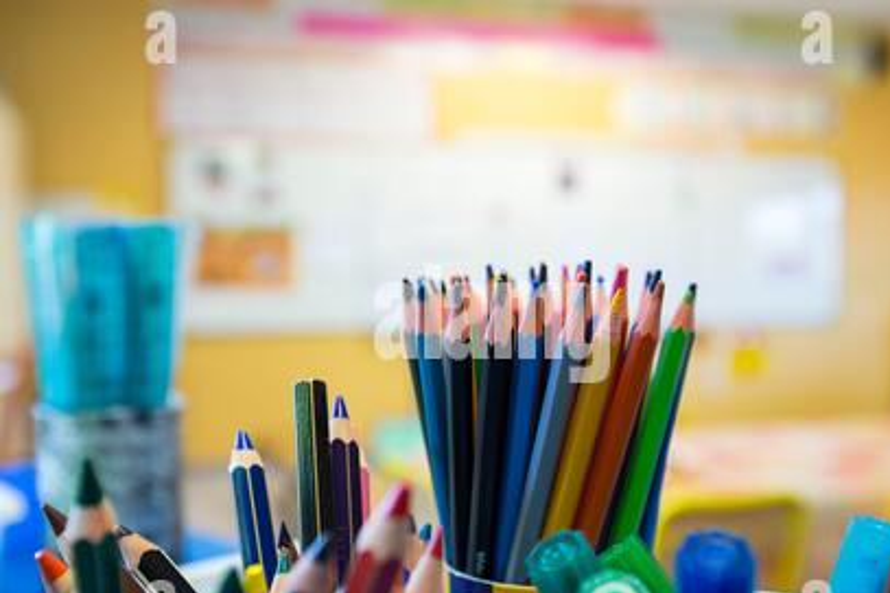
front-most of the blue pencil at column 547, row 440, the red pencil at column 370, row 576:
the red pencil
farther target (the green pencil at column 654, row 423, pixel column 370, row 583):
the green pencil at column 654, row 423
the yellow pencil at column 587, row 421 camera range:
16.4 in
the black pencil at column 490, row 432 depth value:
16.8 in
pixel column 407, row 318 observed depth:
17.1 in
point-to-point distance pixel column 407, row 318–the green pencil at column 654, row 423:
3.0 in
